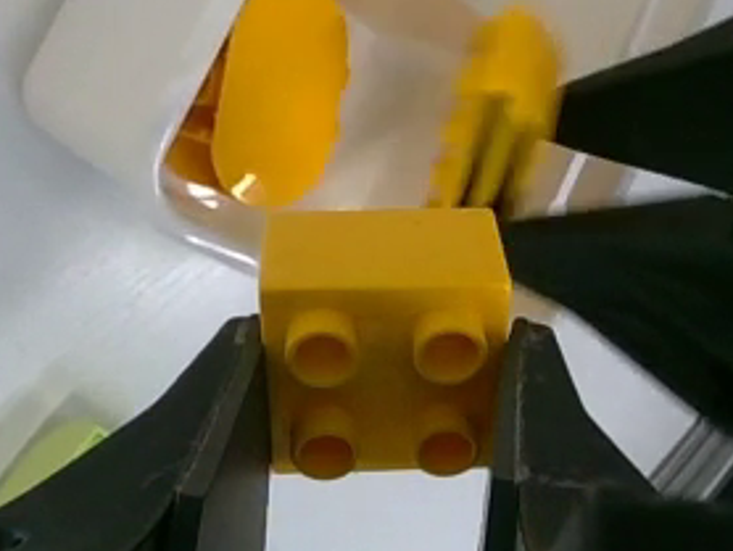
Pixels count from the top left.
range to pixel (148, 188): 19.8 centimeters
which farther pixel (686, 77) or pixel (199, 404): pixel (686, 77)
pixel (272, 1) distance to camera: 26.8 centimeters
